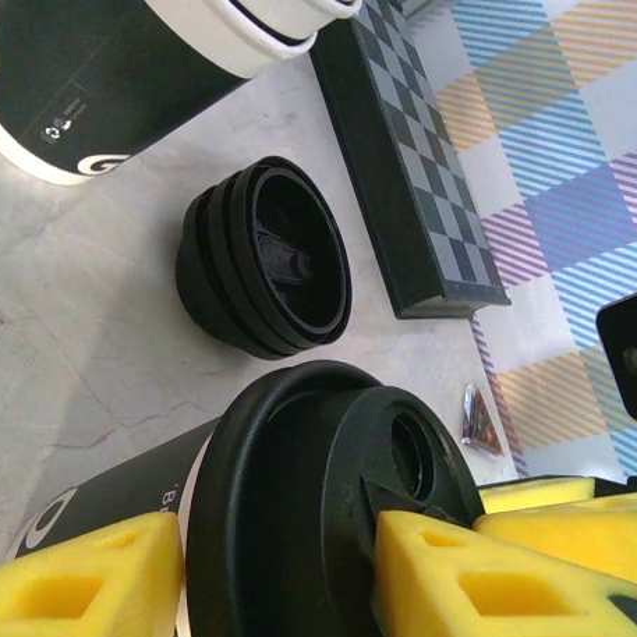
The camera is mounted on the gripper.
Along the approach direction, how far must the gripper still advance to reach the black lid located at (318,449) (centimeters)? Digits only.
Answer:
0.9
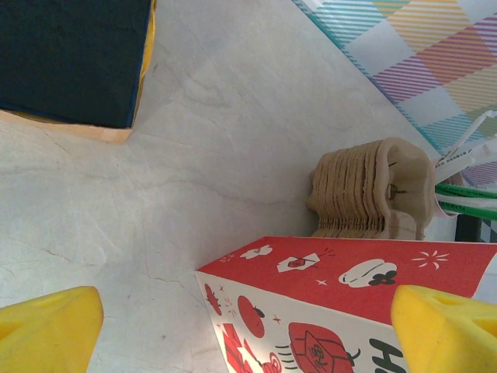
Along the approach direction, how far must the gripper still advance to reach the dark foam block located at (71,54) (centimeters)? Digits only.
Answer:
24.0
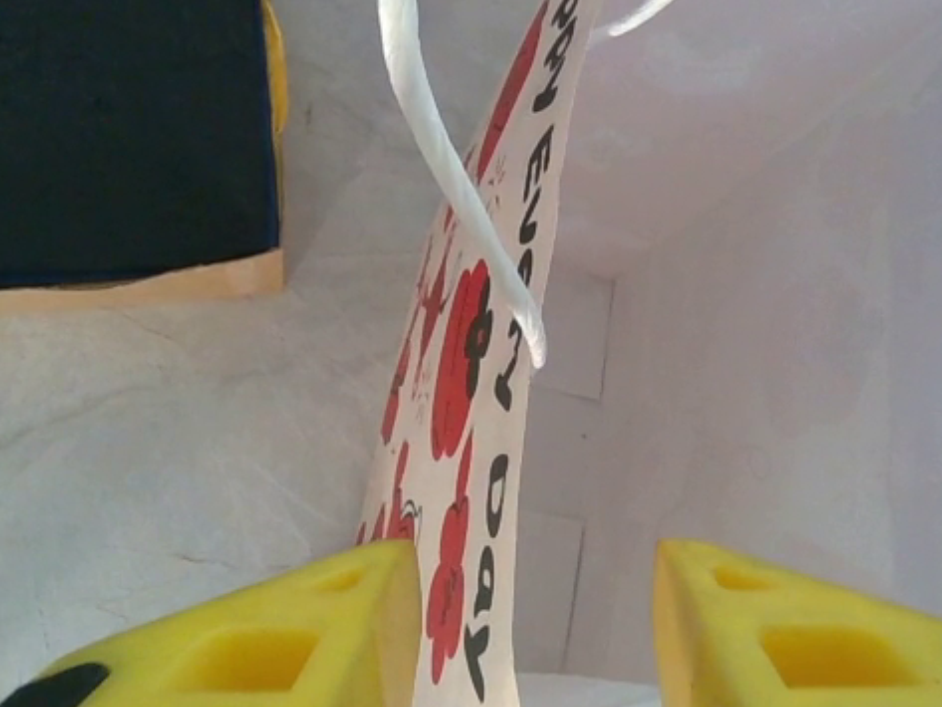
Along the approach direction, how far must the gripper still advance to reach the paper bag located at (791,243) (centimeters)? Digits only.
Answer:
18.7
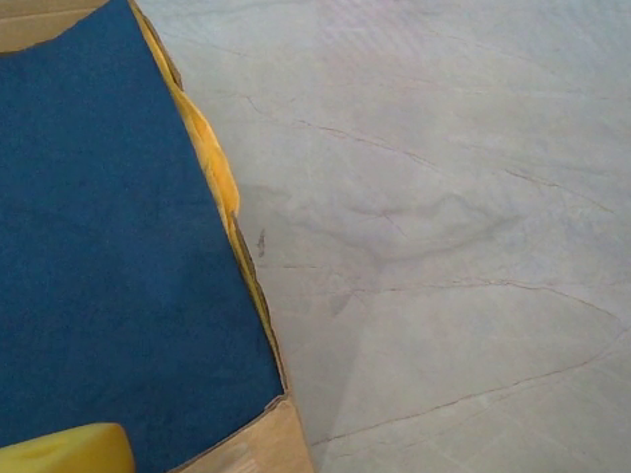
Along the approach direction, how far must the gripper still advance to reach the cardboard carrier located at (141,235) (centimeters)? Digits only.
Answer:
6.8
